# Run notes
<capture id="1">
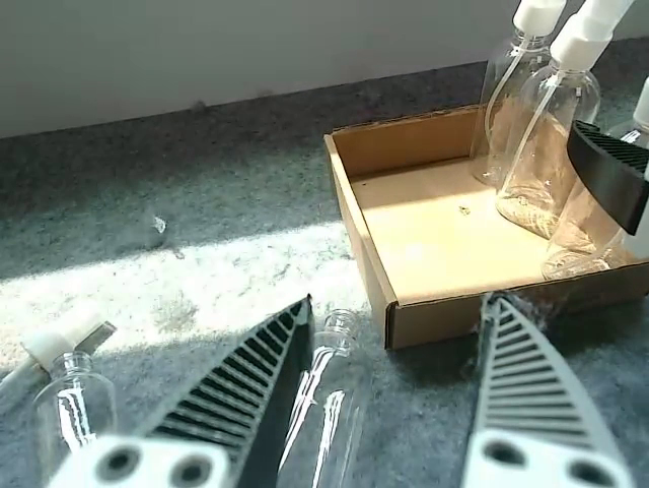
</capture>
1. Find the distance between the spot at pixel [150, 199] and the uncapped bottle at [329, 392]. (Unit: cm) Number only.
20.9
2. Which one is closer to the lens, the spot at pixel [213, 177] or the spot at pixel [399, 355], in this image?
spot at pixel [399, 355]
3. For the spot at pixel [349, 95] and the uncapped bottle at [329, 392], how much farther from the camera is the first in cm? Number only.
20.1
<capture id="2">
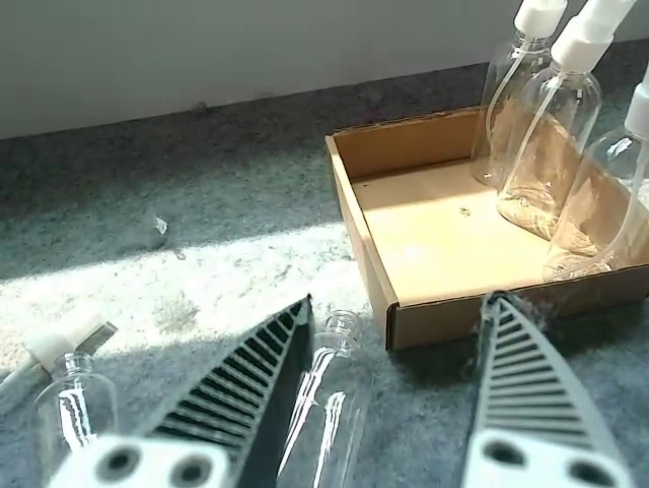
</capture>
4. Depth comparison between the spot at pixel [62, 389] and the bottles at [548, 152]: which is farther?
bottles at [548, 152]
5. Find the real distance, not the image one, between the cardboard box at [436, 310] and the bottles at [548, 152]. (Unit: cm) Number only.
13.6
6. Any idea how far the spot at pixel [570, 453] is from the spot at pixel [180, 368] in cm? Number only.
21.2
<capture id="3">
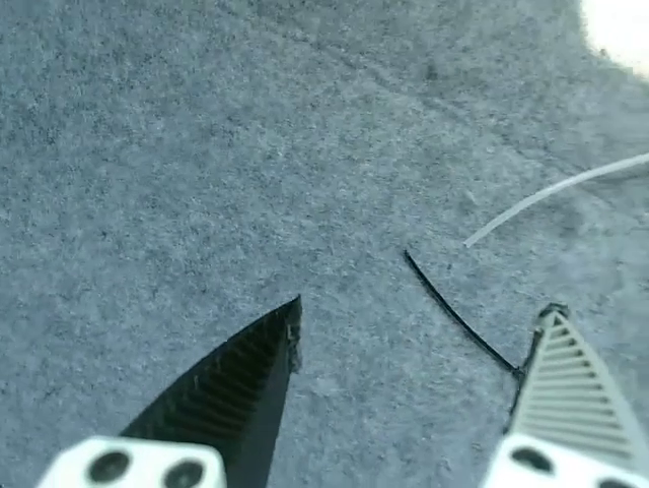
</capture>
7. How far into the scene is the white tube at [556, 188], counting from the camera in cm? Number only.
19.5
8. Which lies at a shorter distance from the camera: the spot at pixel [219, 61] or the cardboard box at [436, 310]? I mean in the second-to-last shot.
cardboard box at [436, 310]
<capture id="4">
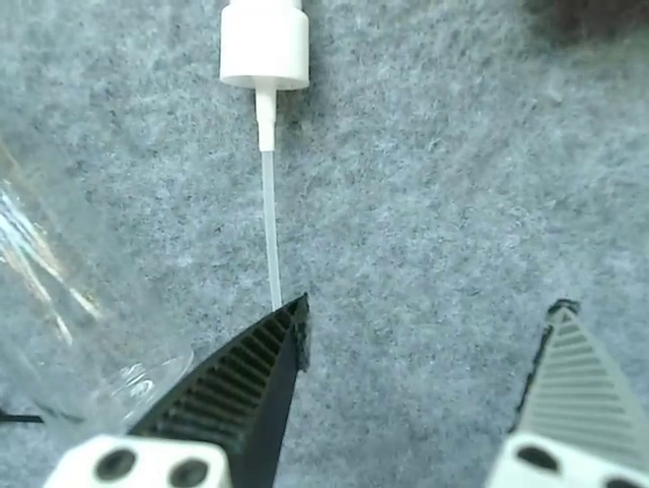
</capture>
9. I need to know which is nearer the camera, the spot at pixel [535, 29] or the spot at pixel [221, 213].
spot at pixel [535, 29]
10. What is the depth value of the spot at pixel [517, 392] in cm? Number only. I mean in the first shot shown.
8.7
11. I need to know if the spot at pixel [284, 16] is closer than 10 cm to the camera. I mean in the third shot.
no
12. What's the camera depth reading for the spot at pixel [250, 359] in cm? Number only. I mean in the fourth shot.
10.6
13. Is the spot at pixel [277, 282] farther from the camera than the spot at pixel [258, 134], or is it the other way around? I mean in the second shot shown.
spot at pixel [258, 134]
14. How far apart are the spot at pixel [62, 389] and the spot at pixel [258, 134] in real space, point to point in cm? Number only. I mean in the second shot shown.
25.9
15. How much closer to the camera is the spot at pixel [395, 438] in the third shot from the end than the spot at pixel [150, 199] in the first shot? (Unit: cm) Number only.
13.4
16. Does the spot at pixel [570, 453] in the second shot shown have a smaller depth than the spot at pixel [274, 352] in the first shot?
yes
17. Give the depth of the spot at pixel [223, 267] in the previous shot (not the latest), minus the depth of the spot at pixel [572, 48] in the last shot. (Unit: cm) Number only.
11.0
